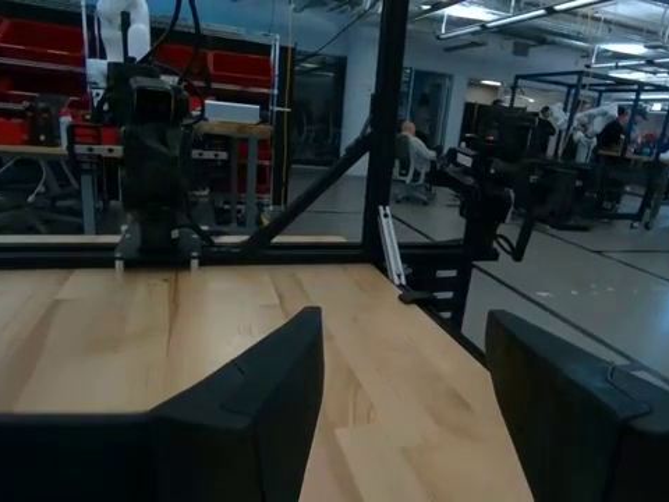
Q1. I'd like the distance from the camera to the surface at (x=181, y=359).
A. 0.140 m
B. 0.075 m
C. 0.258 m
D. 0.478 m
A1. D

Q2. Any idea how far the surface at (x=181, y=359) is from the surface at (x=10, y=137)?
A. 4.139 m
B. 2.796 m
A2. B

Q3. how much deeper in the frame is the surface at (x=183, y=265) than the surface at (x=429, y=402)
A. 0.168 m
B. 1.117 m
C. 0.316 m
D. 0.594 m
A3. C

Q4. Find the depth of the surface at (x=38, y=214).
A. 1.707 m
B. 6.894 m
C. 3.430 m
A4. C

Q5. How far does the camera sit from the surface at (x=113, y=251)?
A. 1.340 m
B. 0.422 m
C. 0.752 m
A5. C

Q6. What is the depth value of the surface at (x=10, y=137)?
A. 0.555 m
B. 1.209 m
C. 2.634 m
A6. C

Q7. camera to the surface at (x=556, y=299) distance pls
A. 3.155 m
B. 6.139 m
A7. A

